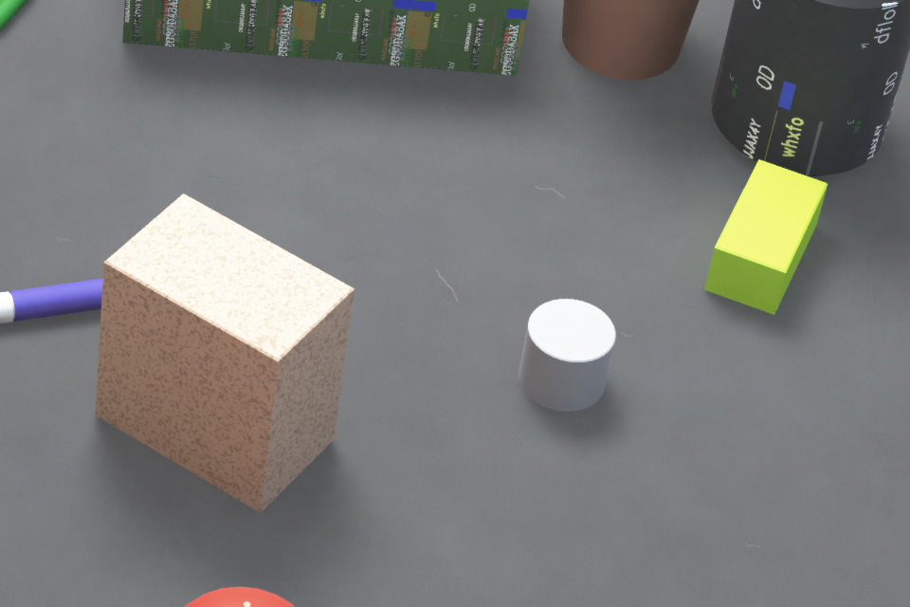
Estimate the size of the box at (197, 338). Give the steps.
True size ≈ 11.0 cm
Opposite edges: (103, 286), (336, 417)
Size in pixels = sqrt((336 - 103)^2 + (417 - 286)^2) = 267 px
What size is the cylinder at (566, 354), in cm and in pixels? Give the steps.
True size ≈ 4.6 cm
Opposite edges: (555, 410), (577, 301)
Size in pixels = sqrt((577 - 555)^2 + (410 - 301)^2) = 111 px
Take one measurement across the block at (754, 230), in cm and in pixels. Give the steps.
True size ≈ 3.4 cm
Opposite edges: (729, 219), (802, 253)
Size in pixels = sqrt((802 - 729)^2 + (253 - 219)^2) = 81 px
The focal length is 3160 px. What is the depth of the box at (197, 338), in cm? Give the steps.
Depth = focal length * true size / size in pixels = 3160 * 11.0 / 267 = 130.2 cm
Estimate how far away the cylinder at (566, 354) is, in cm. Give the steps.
Depth = focal length * true size / size in pixels = 3160 * 4.6 / 111 = 131.0 cm
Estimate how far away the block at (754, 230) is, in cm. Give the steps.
Depth = focal length * true size / size in pixels = 3160 * 3.4 / 81 = 132.6 cm
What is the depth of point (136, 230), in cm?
134.4
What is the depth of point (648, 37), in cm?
143.3
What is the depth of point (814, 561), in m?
1.257
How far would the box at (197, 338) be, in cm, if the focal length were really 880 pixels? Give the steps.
Depth = focal length * true size / size in pixels = 880 * 11.0 / 267 = 36.3 cm
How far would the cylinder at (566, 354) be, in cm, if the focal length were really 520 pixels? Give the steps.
Depth = focal length * true size / size in pixels = 520 * 4.6 / 111 = 21.5 cm
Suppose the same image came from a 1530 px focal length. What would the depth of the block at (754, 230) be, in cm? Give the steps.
Depth = focal length * true size / size in pixels = 1530 * 3.4 / 81 = 64.2 cm
